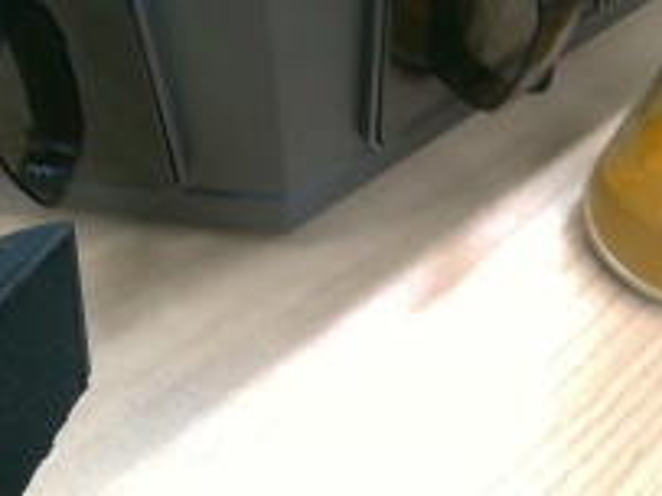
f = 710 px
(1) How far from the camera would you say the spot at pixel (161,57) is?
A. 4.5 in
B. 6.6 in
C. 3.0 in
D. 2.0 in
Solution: B.
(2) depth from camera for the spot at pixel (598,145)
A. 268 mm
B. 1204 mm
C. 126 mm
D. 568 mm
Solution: A.
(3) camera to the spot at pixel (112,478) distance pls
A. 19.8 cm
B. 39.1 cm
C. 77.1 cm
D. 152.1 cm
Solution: A.
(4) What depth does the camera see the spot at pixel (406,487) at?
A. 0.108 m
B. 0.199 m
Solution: B.
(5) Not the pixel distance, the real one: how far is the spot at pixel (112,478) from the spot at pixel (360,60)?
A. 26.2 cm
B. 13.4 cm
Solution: B.
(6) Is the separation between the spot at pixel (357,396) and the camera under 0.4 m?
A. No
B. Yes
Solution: B.
